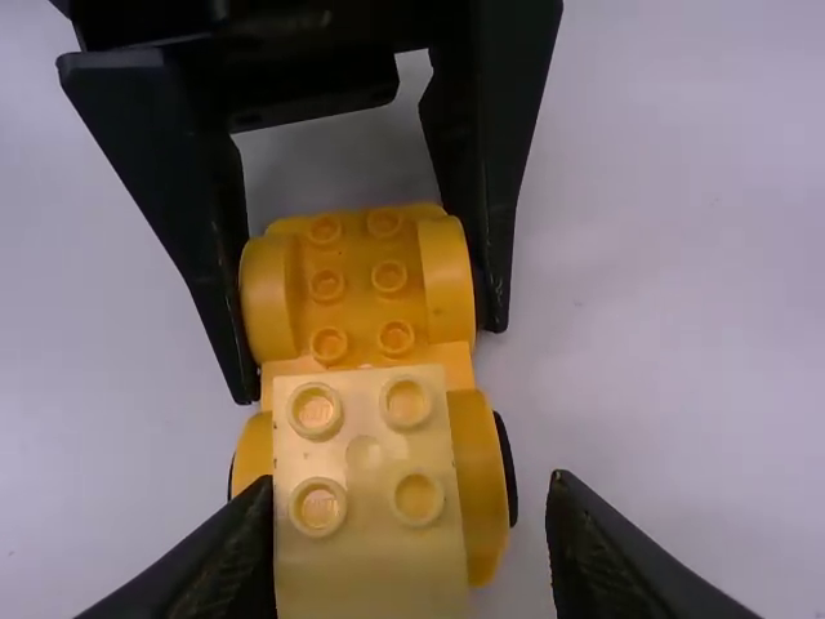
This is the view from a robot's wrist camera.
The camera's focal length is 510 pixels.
1. For the yellow block seen at x=368, y=503, what's the left/right correction for the gripper (centimetres)?
left 0.9
